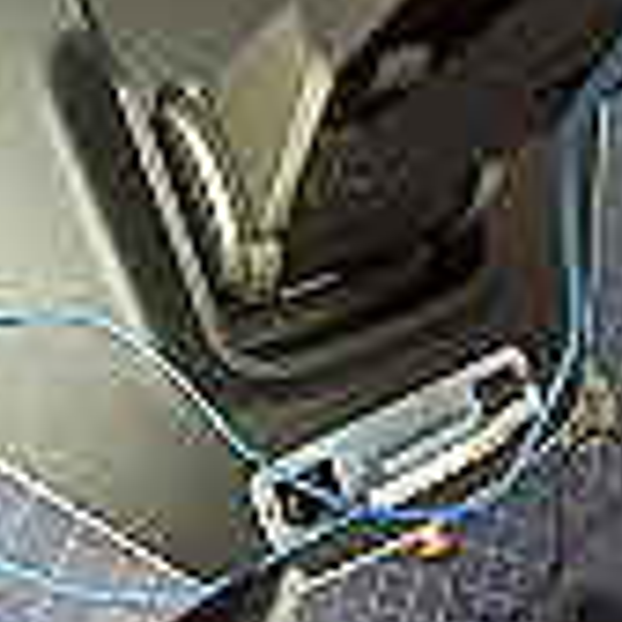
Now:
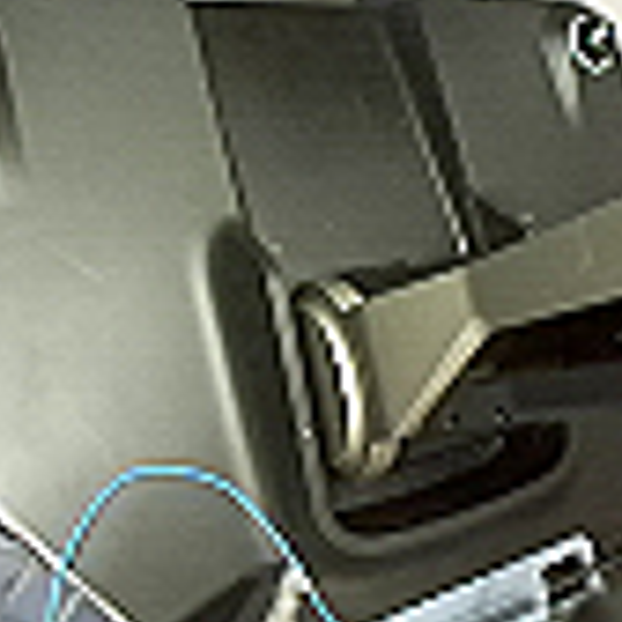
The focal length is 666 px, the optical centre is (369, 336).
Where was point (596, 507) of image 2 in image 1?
[527, 315]
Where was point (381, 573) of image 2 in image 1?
[297, 401]
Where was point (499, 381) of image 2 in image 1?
[354, 134]
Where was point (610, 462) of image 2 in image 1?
[539, 271]
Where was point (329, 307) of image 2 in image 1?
[181, 102]
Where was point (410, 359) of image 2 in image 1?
[264, 126]
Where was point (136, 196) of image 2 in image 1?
out of view
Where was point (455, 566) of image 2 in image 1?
[374, 389]
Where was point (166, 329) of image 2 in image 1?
[13, 159]
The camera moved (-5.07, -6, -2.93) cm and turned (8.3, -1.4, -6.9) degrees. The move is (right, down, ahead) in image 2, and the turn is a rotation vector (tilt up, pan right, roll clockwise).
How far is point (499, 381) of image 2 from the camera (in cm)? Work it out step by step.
Match in image 1: (354, 134)
Lens distortion: small
Without the rotation = (354, 134) rotated by (-8.3, 1.4, 6.9) degrees = (388, 236)
Shift in y = 236 - 381 = -145 px
Pixels from centre = 236 - 336 = -100 px
Depth = (focal length · move down - pixels from centre · move ahead) / shift = (666 · (-6) - (-100) · (-2.93)) / (-145) = (-3996 - 293) / (-145) = -4289 / (-145) = 29.6 cm
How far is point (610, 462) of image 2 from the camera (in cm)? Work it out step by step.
Match in image 1: (539, 271)
Lens distortion: small
Without the rotation = (539, 271) rotated by (-8.3, 1.4, 6.9) degrees = (557, 389)
Shift in y = 389 - 462 = -73 px
Pixels from centre = 389 - 336 = 53 px
Depth = (focal length · move down - pixels from centre · move ahead) / shift = (666 · (-6) - 53 · (-2.93)) / (-73) = (-3996 - (-155.29)) / (-73) = -3840.71 / (-73) = 52.6 cm
